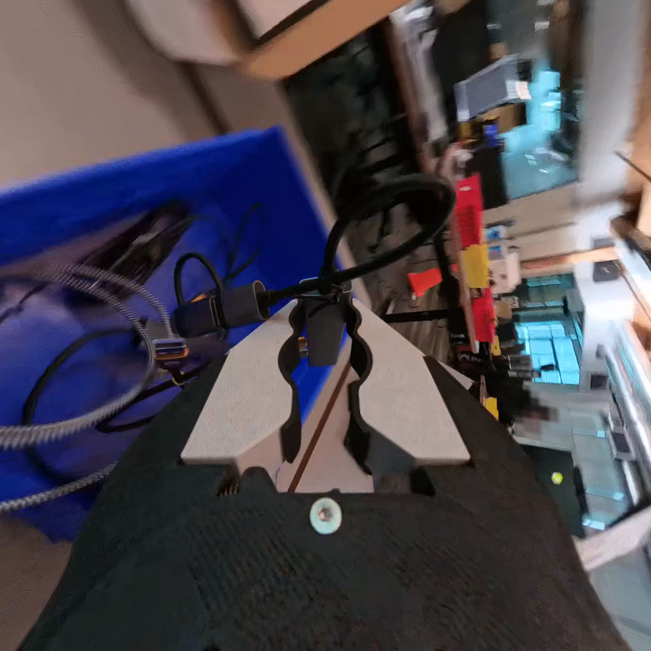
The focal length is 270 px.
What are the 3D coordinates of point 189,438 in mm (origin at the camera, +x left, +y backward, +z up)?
(33, -67, -28)

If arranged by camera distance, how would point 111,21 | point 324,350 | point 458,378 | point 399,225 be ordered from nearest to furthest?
point 324,350 < point 111,21 < point 458,378 < point 399,225

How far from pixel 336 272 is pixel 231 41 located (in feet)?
0.808

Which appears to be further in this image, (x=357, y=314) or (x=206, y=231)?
(x=206, y=231)

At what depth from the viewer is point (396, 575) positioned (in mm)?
43

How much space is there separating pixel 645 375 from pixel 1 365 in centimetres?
718.2

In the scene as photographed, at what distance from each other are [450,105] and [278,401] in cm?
281.5

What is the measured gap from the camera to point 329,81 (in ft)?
6.581

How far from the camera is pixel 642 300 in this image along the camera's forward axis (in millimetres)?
4444

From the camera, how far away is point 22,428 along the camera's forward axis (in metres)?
0.157

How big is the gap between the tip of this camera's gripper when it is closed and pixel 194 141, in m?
0.263

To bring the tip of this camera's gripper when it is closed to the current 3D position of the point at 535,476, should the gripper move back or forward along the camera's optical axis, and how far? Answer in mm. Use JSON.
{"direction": "back", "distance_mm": 93}

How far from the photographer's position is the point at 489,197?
7.109 ft

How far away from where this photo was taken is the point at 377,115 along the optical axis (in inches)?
105.51

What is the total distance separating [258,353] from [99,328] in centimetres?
18.4

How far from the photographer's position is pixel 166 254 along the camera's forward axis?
234 millimetres

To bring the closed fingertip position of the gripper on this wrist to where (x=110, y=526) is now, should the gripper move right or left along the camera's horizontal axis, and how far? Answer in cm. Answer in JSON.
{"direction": "left", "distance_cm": 4.1}

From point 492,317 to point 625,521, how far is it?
1468 millimetres

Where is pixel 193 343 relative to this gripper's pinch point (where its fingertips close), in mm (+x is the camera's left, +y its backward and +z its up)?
(116, -87, -30)

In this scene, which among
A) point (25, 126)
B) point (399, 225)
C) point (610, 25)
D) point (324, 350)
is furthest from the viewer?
point (610, 25)

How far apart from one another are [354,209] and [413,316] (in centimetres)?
235.1

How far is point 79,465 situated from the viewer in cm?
19.0

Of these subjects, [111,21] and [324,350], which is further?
[111,21]

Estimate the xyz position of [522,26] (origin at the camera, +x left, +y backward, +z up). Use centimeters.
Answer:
(-311.1, -431.7, 472.4)

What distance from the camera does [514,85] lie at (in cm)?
173.1

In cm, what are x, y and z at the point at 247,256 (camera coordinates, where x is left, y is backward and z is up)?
(9.4, -33.0, 8.3)
